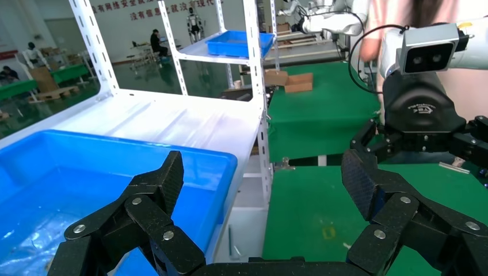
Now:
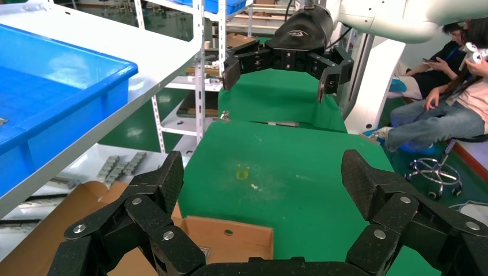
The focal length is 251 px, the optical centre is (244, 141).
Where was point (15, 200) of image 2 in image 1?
out of view
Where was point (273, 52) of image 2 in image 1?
[404, 136]
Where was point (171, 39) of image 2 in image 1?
[231, 102]
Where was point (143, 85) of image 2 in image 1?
hidden
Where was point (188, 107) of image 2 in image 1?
hidden
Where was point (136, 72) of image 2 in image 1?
[236, 164]
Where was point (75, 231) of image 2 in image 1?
on the gripper
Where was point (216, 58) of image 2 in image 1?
[251, 97]
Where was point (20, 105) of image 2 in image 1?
hidden
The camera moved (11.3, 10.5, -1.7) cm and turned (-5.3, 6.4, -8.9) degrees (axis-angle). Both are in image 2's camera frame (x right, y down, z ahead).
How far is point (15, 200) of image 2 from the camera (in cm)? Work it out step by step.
Same point in image 1: out of view, so can't triangulate
Depth ≈ 24.2 cm
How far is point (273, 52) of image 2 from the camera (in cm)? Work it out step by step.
Same point in image 1: (404, 136)
Lens distortion: small
Without the rotation = (404, 136) rotated by (5.3, -6.4, 8.9) degrees = (368, 135)
Parallax in x = 368 − 273 = 95 px
Pixels from centre = 368 − 244 = 124 px
Depth = (focal length × move right − pixels from centre × move ahead) ÷ parallax = (251 × 11.3 − 124 × (-1.7)) ÷ 95 = (2836.3 − (-210.8)) ÷ 95 = 3047.1 ÷ 95 = 32.1 cm
